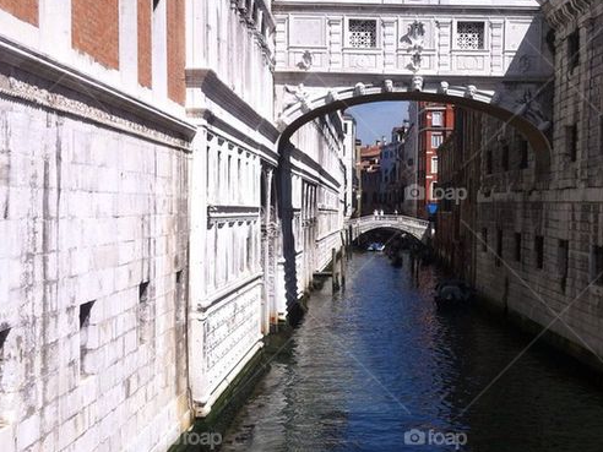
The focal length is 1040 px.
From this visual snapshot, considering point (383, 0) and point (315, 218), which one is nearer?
point (383, 0)

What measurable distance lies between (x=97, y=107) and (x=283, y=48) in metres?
14.0

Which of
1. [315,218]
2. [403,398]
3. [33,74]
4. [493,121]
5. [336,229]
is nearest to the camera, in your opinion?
[33,74]

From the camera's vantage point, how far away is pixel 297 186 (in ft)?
101

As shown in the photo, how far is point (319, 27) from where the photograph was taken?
22.2 meters

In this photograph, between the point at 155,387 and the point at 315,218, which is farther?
the point at 315,218

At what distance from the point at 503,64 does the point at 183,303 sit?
12.0 m

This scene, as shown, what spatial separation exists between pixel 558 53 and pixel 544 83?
2.66 ft

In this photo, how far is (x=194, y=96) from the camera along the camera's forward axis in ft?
42.8

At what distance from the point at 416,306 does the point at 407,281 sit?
35.7ft

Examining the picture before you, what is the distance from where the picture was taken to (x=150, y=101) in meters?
10.7

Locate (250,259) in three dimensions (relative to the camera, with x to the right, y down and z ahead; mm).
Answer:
(-905, 600, 18928)

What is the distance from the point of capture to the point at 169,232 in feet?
38.5

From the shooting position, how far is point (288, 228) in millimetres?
27630

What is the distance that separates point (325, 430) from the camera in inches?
546

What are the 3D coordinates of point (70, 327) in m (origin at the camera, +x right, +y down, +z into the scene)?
(-1.69, 0.75, 7.84)

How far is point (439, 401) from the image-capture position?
15850mm

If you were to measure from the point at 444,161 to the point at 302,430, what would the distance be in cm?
3631

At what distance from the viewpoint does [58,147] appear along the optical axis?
24.5ft

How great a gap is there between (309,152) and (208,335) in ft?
71.4

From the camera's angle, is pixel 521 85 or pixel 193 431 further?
pixel 521 85

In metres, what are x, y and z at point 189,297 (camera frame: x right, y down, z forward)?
(-1.35, 0.86, 12.78)

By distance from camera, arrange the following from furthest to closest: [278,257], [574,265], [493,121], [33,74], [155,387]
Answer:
1. [493,121]
2. [278,257]
3. [574,265]
4. [155,387]
5. [33,74]
